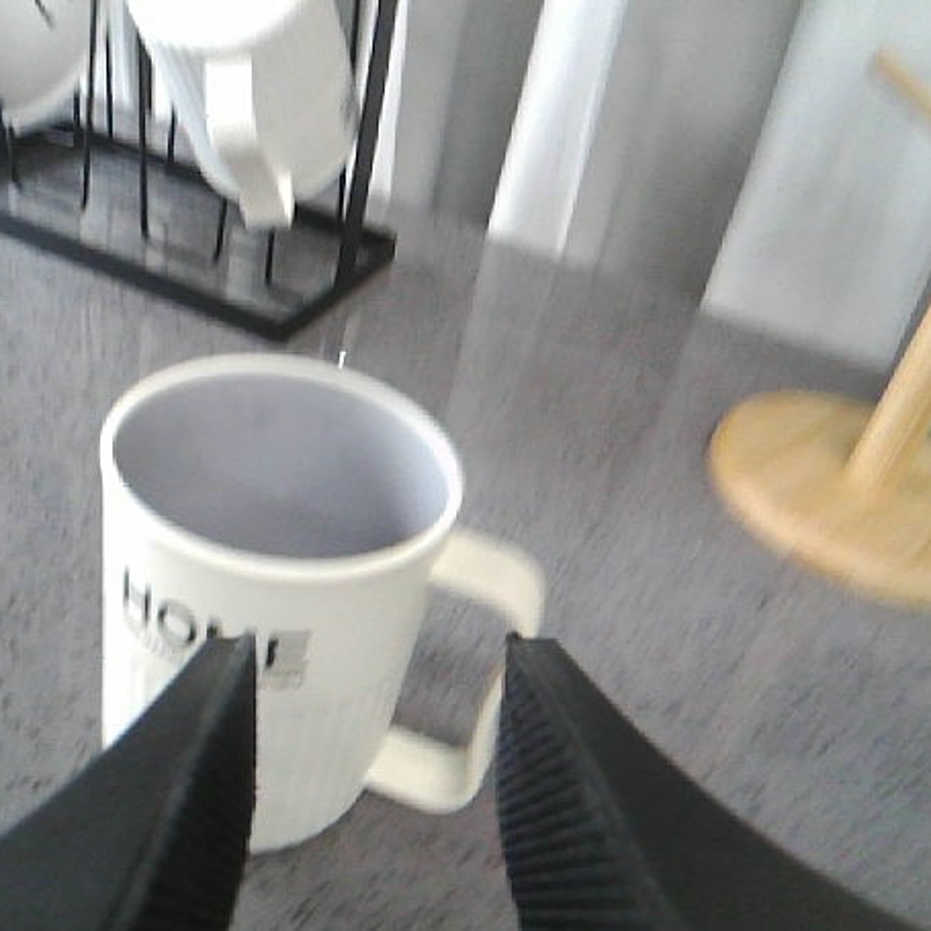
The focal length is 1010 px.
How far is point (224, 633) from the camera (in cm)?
21.1
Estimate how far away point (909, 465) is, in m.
0.431
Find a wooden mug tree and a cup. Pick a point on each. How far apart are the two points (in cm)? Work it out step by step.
Wooden mug tree: at (846, 485), depth ≈ 43.2 cm
Cup: at (283, 492), depth ≈ 28.0 cm
Gap across the image ≈ 22.6 cm
Depth gap = 43.2 - 28.0 = 15.2 cm
Distance = √(gap across the image² + depth gap²) = √(22.6² + 15.2²) = 27.2 cm
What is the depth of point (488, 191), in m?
0.640
